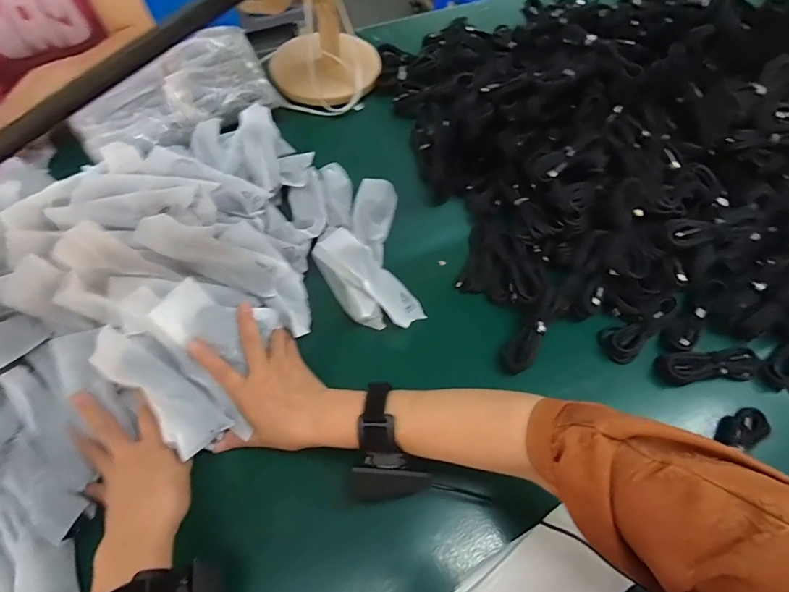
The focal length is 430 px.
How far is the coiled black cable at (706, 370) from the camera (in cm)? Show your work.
Opposite edges: (653, 371), (760, 362)
Real size ≈ 12.3 cm
Size in pixels = √((760 − 653)² + (371 − 362)²) = 107 px
Distance = focal length × real size / size in pixels = 430 × 12.3 / 107 = 49.4 cm
